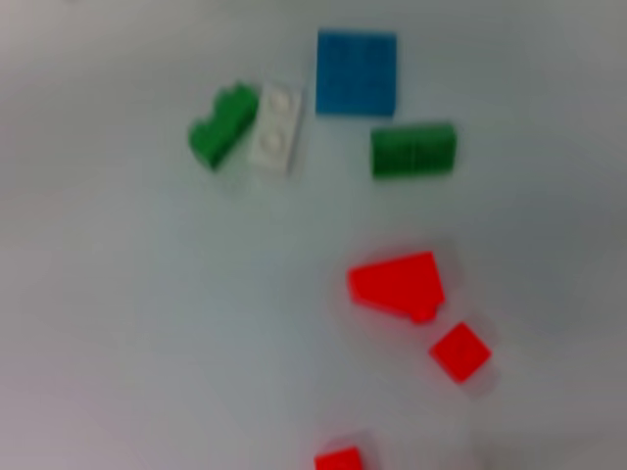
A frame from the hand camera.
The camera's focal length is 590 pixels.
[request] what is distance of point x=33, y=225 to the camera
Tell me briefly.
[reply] About 229 mm from the camera.
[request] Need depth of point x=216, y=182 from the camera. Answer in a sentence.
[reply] I'd say 234 mm.
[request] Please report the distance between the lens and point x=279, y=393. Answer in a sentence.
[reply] Point x=279, y=393 sits about 216 mm away.
